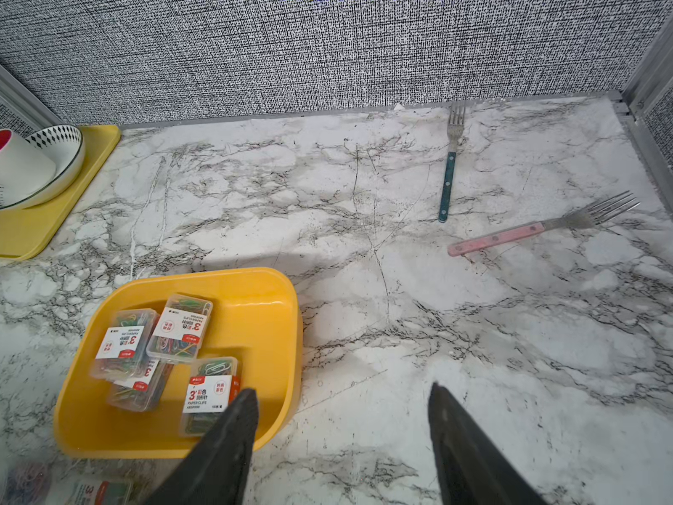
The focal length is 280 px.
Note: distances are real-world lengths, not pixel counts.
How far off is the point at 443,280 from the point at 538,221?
151 mm

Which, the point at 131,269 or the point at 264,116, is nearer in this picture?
the point at 131,269

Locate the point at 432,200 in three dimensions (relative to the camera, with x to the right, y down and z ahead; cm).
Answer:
(14.0, -7.2, 40.6)

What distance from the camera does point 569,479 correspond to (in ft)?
0.807

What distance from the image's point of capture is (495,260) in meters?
0.348

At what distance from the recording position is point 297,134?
527 millimetres

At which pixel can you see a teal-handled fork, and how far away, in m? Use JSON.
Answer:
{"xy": [447, 183], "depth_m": 0.404}

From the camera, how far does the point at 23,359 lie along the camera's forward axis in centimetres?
40.2

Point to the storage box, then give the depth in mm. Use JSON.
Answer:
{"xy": [255, 314], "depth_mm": 366}

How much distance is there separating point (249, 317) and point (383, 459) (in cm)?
21.2

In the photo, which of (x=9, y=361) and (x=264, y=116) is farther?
(x=264, y=116)

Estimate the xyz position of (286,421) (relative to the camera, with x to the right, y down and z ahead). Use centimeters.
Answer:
(-4.6, 14.5, 26.5)

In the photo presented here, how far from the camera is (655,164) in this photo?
39.7cm

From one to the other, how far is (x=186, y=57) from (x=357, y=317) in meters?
0.545

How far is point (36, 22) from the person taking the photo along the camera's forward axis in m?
0.504

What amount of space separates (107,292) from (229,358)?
25.2cm

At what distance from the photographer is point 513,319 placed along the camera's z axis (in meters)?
0.313

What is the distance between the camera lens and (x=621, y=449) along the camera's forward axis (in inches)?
9.79

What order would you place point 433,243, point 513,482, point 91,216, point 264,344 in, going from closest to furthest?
point 513,482 → point 264,344 → point 433,243 → point 91,216
